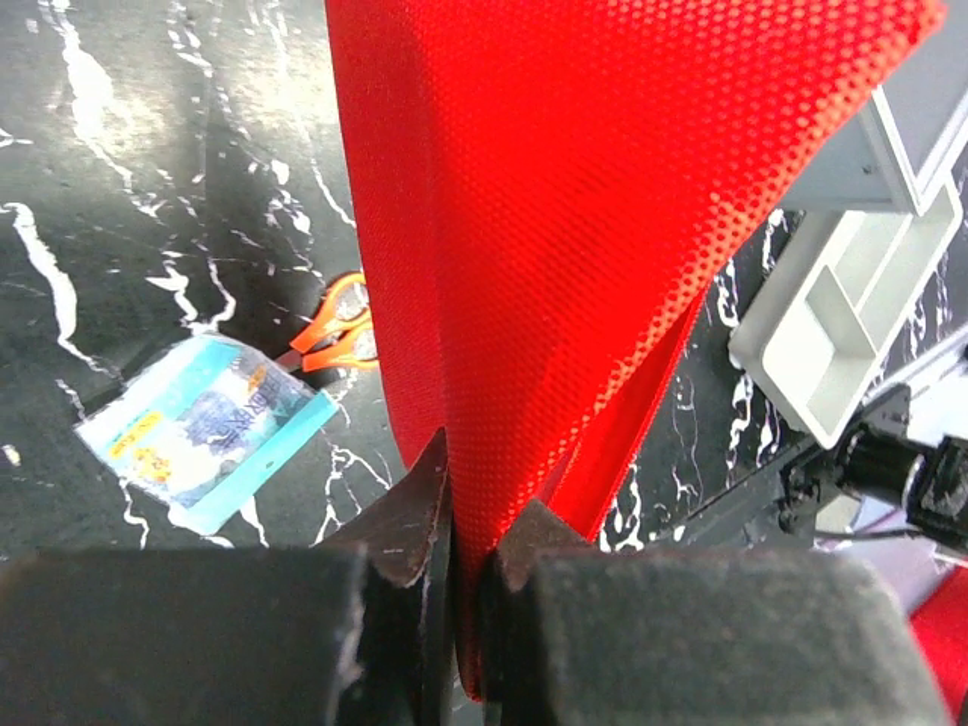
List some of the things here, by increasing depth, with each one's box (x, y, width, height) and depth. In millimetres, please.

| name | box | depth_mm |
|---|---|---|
| clear blue plastic pouch | [76, 334, 260, 201] | 235 |
| orange scissors | [275, 272, 103, 100] | 268 |
| white compartment tray | [729, 177, 233, 271] | 475 |

